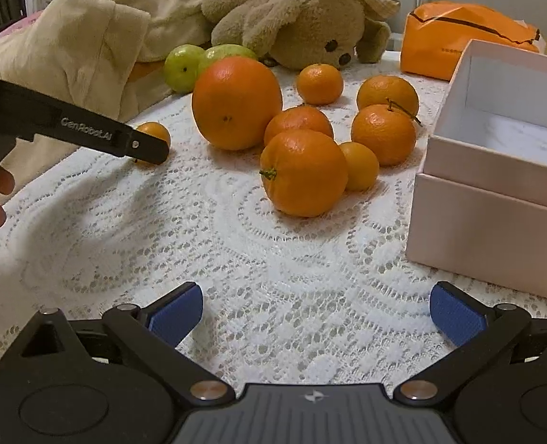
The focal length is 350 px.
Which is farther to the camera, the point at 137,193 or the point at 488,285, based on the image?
the point at 137,193

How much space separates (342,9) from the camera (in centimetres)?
32.1

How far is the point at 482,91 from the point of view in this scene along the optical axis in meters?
0.253

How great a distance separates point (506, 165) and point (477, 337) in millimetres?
71

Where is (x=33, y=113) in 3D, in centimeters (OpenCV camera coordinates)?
(-12.8, -5.4, 15.0)

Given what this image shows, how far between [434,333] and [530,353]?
0.208ft

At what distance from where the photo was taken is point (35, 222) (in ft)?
0.768

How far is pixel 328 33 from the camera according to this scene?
0.334m

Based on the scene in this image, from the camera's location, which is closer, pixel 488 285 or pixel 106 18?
pixel 488 285

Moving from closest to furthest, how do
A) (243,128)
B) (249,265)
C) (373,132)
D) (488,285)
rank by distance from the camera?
(488,285) → (249,265) → (373,132) → (243,128)

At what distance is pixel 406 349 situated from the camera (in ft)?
0.427

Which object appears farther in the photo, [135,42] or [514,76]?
[135,42]

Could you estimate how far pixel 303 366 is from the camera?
13.3 cm

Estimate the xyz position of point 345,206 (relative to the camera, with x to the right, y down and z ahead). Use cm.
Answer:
(4.1, -0.8, 20.0)

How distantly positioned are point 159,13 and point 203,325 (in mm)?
418

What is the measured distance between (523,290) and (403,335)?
0.063m

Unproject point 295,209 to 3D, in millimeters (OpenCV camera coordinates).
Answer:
(12, -6, 186)

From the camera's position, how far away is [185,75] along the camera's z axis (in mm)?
376

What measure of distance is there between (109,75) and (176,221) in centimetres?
24.2

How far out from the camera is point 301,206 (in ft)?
0.604

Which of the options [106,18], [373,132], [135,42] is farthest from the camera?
[135,42]

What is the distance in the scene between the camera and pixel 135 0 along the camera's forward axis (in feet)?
1.187

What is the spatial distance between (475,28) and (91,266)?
0.391 meters
